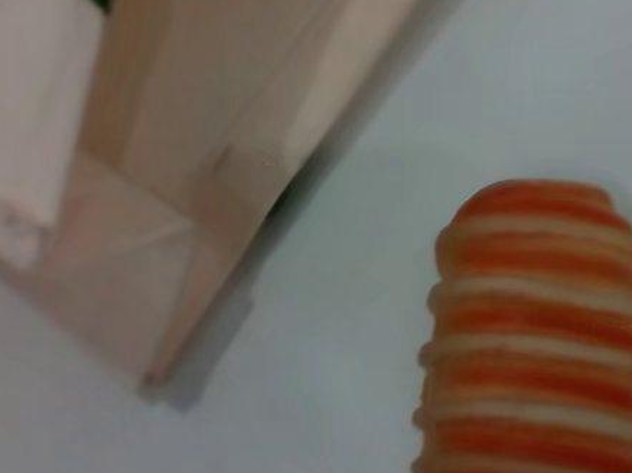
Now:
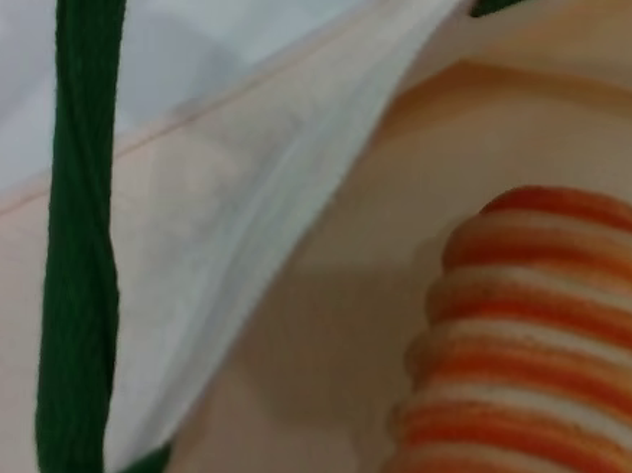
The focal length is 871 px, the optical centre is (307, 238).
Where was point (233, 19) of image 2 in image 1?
out of view
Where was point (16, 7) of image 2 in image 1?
out of view
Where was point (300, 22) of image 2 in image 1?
out of view
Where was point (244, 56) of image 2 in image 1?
out of view
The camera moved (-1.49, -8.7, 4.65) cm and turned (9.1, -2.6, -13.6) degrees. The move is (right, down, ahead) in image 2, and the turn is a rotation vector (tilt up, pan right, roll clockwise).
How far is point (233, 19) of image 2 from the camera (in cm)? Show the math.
Same point in image 1: out of view, so can't triangulate
Depth by eye ≈ 37.7 cm
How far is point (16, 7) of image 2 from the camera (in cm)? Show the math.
Same point in image 1: out of view, so can't triangulate
Depth by eye ≈ 40.3 cm
